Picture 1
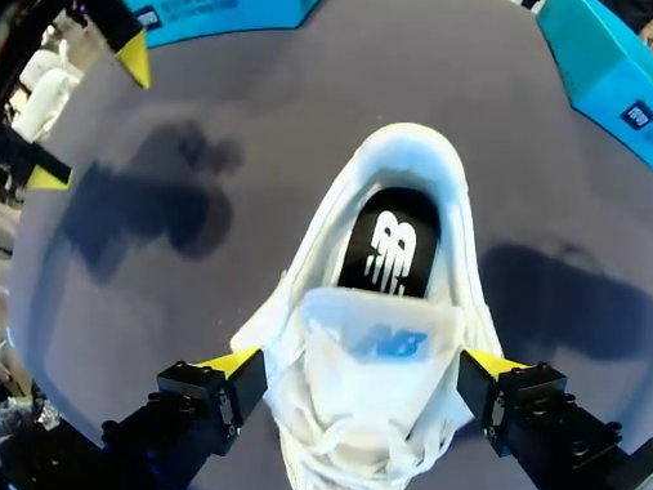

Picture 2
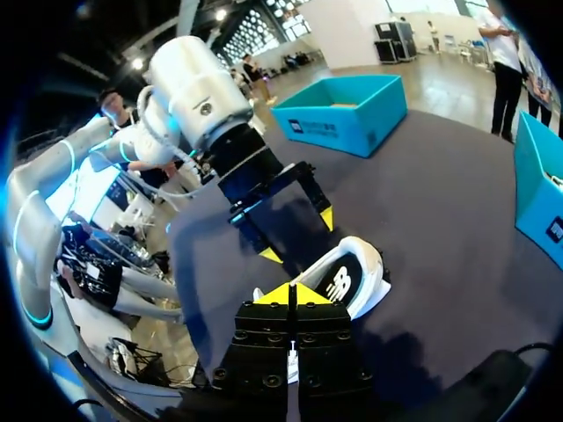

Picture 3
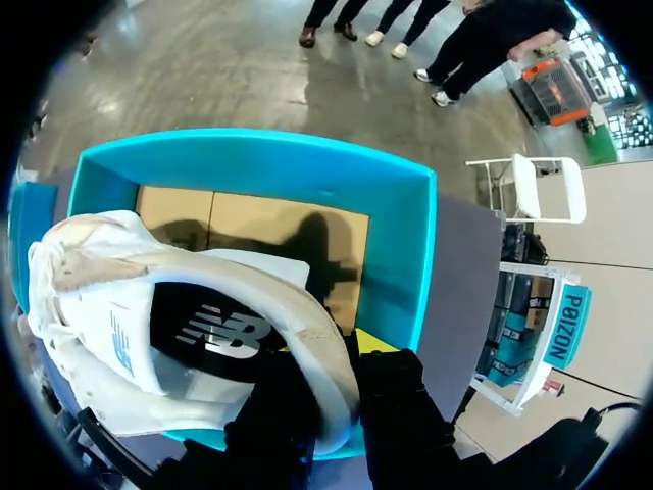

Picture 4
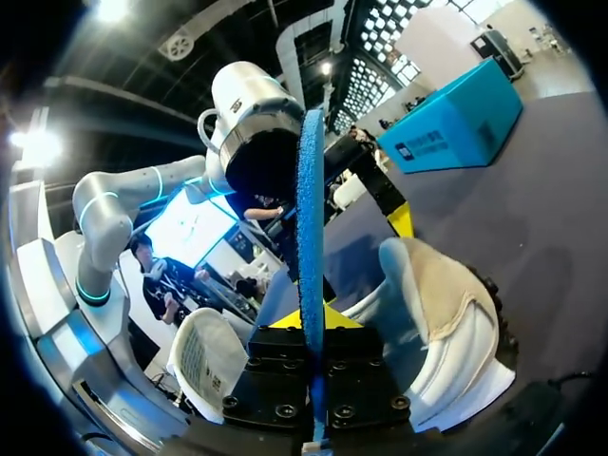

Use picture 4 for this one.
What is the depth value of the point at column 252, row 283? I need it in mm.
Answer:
3645 mm
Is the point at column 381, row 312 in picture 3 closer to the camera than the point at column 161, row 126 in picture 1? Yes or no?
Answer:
yes
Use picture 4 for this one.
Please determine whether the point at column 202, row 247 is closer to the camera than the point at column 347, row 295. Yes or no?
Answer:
no
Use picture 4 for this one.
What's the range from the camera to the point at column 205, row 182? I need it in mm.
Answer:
532 mm
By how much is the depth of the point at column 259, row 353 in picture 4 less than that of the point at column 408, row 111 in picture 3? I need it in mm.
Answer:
1097 mm
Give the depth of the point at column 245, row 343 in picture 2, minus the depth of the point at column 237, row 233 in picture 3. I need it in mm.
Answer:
-187 mm
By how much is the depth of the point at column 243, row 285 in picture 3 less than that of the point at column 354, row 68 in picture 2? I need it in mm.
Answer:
3587 mm
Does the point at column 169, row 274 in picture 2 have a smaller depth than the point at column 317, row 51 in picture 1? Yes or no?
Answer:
no
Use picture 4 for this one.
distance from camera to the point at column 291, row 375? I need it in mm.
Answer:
61 mm
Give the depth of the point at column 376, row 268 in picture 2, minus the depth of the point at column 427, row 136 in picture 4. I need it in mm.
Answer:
-141 mm
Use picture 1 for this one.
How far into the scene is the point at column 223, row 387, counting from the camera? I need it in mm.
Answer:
72 mm
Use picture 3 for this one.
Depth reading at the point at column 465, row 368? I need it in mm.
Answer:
362 mm
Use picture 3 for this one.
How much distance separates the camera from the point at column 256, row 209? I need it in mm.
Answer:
254 mm
